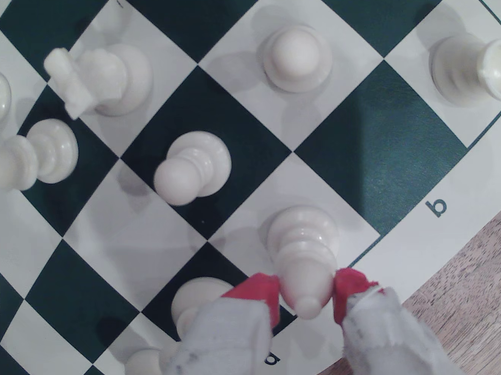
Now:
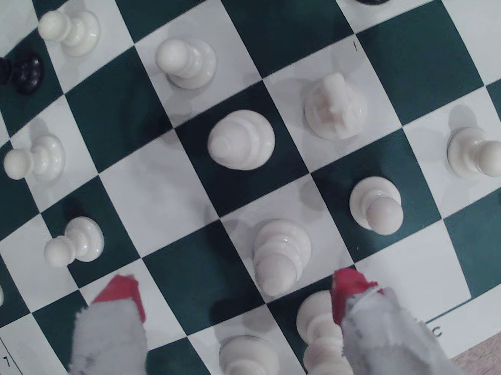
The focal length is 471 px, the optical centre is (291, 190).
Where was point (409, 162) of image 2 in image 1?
[224, 100]
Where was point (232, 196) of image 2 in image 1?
[69, 211]
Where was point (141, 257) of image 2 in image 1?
[31, 298]
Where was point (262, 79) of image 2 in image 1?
[49, 83]
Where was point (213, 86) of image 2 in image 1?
[16, 111]
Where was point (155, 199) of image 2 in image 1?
[16, 239]
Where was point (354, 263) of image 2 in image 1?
[213, 239]
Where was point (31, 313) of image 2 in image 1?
out of view
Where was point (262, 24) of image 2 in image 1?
[34, 30]
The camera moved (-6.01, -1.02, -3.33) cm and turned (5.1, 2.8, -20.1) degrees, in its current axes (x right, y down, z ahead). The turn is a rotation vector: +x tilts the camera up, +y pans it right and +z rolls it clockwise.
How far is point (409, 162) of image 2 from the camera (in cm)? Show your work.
Match in image 1: (224, 100)
Lens distortion: small
With the camera's turn undone = (224, 100) rotated by (-5.1, -2.8, 20.1) degrees = (230, 120)
Shift in x = 230 - 409 = -179 px
Pixels from centre = 230 - 291 = -61 px
Depth = (focal length × move right - pixels from centre × move ahead) / shift = (471 × (-6.01) - (-61) × (-3.33)) / (-179) = (-2830.71 - 203.13) / (-179) = -3033.84 / (-179) = 16.9 cm
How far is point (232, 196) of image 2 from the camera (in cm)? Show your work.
Match in image 1: (69, 211)
Lens distortion: too large to triangulate
Estimated depth ≈ 17.1 cm
